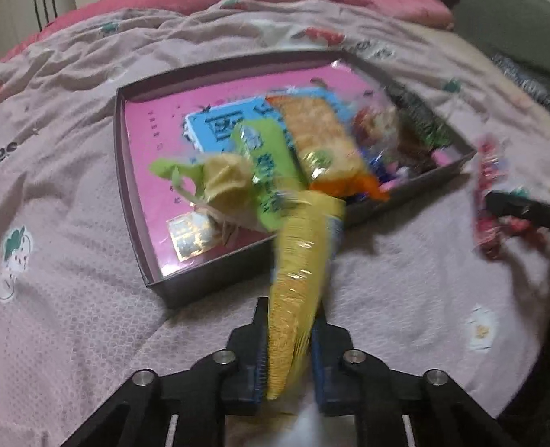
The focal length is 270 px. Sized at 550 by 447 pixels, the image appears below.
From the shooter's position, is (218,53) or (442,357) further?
(218,53)

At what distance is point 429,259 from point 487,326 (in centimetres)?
7.2

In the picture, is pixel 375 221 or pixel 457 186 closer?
pixel 375 221

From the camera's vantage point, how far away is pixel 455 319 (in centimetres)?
14.4

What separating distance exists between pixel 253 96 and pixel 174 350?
9.60 inches

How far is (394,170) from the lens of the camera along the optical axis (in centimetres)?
19.3

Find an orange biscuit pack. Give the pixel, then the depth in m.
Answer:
(320, 136), 0.153 m

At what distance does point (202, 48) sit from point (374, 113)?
0.285 meters

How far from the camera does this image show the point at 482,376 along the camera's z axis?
11.9cm

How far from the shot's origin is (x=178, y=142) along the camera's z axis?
211 mm

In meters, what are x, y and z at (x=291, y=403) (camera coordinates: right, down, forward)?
(0.007, 0.092, 0.114)

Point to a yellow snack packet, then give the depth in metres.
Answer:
(298, 273), 0.105 metres

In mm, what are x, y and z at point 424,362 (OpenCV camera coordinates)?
(91, 85, 129)

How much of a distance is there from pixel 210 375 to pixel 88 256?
0.432 ft

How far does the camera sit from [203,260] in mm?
154

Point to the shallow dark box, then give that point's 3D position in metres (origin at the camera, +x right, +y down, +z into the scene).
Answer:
(137, 217), at (-0.086, -0.004, 0.151)

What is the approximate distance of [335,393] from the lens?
0.210 ft

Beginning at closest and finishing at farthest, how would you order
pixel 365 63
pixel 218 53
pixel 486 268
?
pixel 486 268
pixel 365 63
pixel 218 53

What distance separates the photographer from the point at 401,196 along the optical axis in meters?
0.180

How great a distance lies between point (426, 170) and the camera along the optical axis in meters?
0.185

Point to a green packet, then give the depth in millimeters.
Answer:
[262, 165], 155 millimeters
